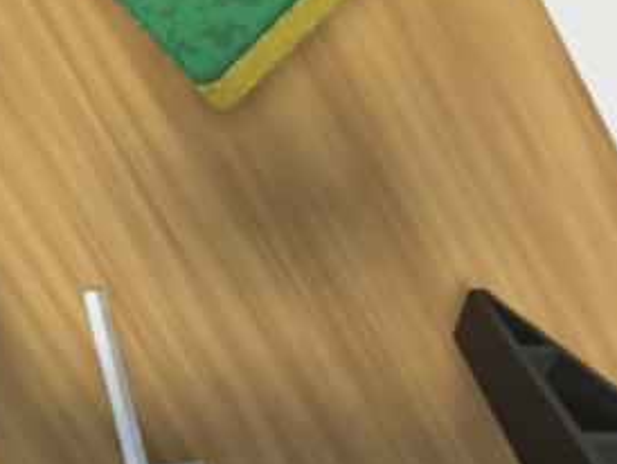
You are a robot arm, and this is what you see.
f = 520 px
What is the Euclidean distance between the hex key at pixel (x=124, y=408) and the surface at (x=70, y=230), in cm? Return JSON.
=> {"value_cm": 4.4}
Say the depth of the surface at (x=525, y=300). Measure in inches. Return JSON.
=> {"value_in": 4.8}
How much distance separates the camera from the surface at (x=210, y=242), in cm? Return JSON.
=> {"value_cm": 11.7}
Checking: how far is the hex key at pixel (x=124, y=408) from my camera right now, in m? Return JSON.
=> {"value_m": 0.115}
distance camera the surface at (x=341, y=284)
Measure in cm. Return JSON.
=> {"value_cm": 12.0}
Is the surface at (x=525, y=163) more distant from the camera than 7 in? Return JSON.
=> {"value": false}
